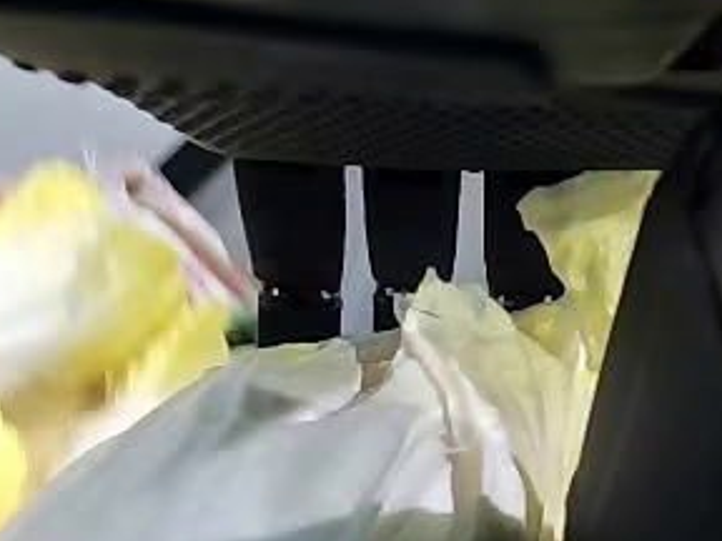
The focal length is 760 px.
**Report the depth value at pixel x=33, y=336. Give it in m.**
0.426 m

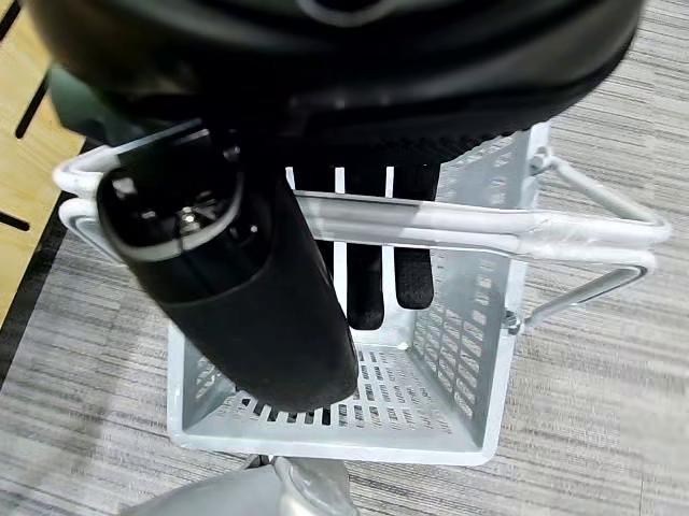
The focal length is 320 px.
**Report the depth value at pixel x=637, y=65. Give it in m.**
0.742 m

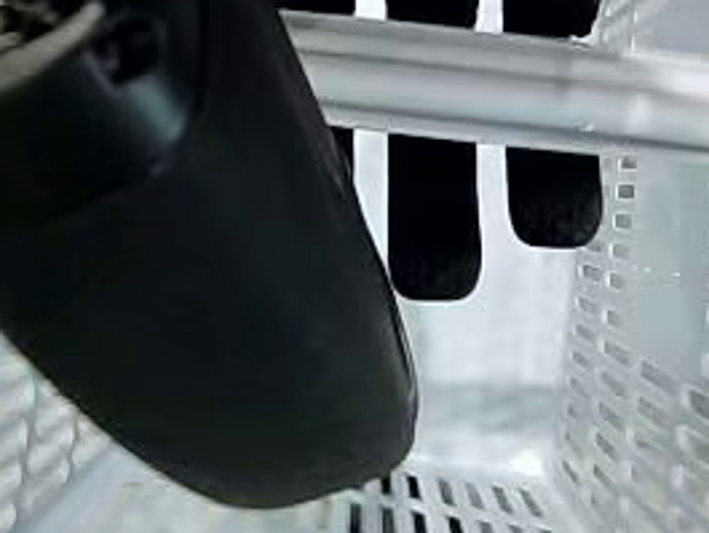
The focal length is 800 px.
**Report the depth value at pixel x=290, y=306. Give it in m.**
0.075 m

